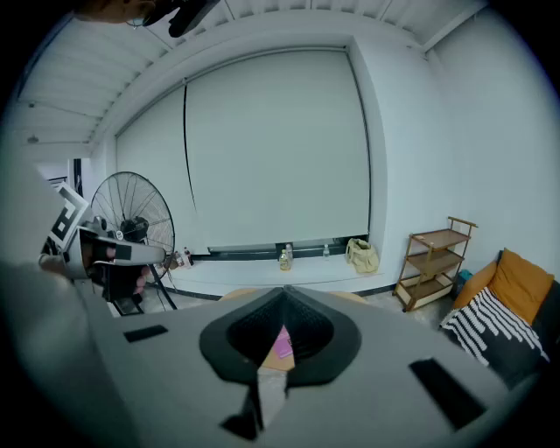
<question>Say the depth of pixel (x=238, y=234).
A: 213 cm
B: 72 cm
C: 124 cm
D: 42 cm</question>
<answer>C</answer>
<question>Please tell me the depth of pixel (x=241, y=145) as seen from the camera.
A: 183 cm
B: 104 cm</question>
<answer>B</answer>
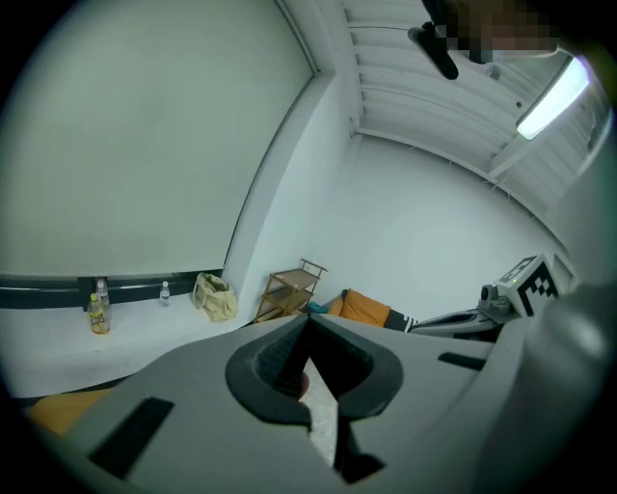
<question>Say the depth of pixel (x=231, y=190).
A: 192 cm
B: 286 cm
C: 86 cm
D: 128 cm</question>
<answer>C</answer>
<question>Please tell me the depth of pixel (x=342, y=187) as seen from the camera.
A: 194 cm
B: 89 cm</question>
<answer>A</answer>
